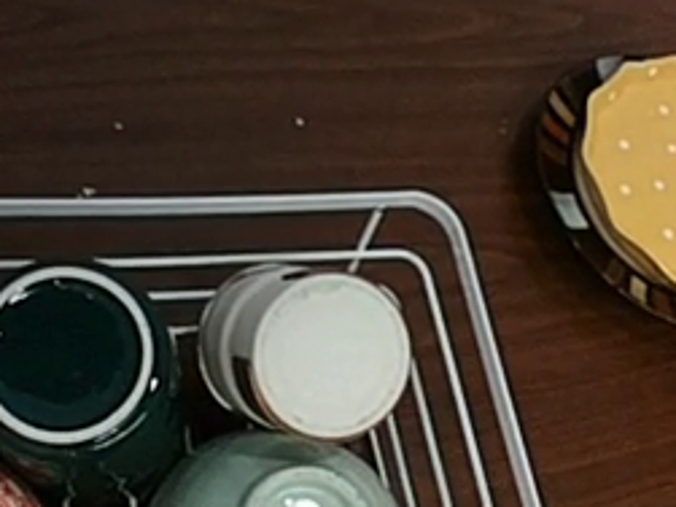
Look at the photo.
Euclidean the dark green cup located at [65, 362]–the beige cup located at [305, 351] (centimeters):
9
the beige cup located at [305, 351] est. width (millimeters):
62
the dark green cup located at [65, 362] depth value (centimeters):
31
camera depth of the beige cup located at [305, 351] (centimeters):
34
